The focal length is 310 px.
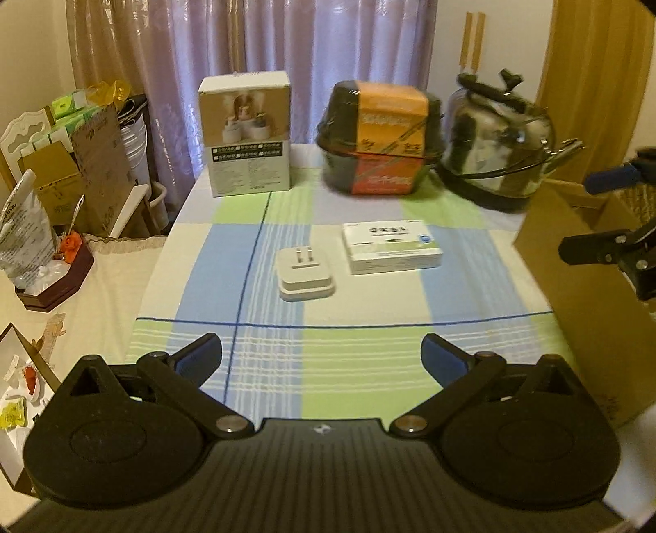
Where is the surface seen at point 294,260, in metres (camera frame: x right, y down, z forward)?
(-0.032, -0.001, 0.344)

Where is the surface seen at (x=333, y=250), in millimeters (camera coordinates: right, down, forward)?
(15, -16, 406)

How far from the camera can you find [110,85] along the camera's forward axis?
103.2 cm

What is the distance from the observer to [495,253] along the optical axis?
16.31 inches

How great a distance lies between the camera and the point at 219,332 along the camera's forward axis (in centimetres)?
30.9

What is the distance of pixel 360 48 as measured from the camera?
3.704ft

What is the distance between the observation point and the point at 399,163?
0.436m

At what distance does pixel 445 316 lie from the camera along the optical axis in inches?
13.14

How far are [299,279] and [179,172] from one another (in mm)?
1464

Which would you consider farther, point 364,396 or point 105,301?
point 105,301

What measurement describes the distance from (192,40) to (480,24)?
3.790ft

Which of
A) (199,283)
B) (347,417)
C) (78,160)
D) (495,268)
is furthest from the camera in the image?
(78,160)

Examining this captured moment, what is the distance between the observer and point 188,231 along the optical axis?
0.419 m

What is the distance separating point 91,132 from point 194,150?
683 millimetres

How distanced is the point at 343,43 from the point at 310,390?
1.398 metres

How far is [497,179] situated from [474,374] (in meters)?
0.493

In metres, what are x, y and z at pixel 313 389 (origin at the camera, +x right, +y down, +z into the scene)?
(-0.009, 0.119, 0.270)

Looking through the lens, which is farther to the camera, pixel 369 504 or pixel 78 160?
pixel 78 160

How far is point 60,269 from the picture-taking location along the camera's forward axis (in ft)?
2.062

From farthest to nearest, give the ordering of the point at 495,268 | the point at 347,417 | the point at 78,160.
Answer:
the point at 78,160
the point at 495,268
the point at 347,417

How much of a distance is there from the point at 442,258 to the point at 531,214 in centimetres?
16.1

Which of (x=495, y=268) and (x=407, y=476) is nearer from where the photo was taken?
(x=407, y=476)

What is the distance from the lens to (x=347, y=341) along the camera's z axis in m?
0.309
